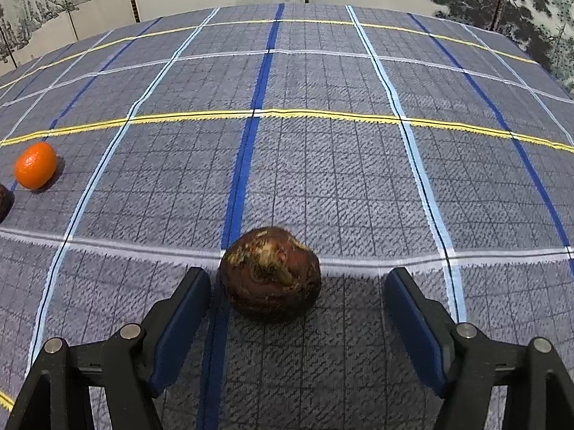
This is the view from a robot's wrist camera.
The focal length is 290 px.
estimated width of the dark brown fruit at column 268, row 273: 0.038 m.
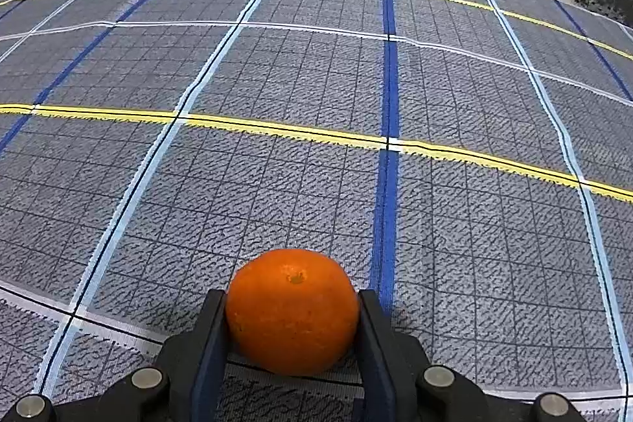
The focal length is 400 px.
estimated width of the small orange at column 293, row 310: 0.035 m.
